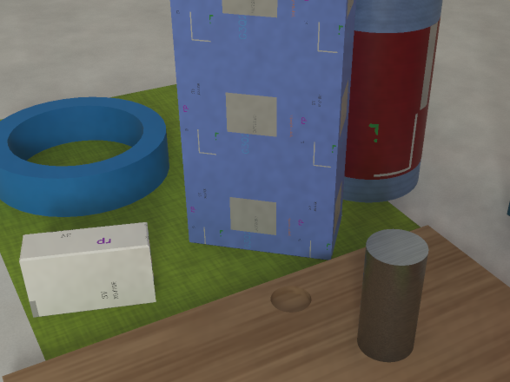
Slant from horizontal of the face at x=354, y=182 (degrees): 89°
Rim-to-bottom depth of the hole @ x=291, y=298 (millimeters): 4 millimeters
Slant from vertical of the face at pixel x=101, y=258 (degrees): 0°
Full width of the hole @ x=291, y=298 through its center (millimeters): 18 millimeters
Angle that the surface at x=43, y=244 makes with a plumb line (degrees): 90°
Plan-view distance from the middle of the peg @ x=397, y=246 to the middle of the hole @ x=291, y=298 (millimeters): 47 millimeters
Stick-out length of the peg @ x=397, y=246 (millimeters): 49 millimeters
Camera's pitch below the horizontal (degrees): 32°
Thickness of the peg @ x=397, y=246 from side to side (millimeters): 23 millimeters
